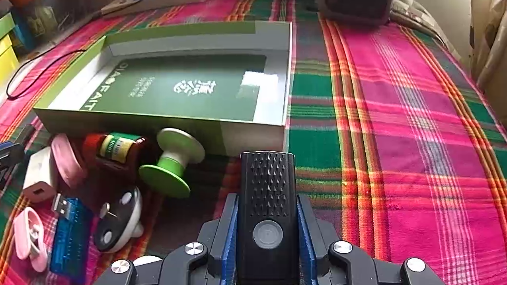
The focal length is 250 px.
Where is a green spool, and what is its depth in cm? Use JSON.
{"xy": [173, 165], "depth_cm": 13.4}
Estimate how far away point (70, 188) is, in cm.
14.6
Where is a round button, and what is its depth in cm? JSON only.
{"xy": [268, 234], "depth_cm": 9.8}
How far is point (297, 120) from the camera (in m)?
0.188
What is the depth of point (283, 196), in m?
0.107
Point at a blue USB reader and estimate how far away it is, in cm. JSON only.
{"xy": [69, 237], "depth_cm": 10.3}
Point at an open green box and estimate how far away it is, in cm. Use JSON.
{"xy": [187, 88], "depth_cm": 21.5}
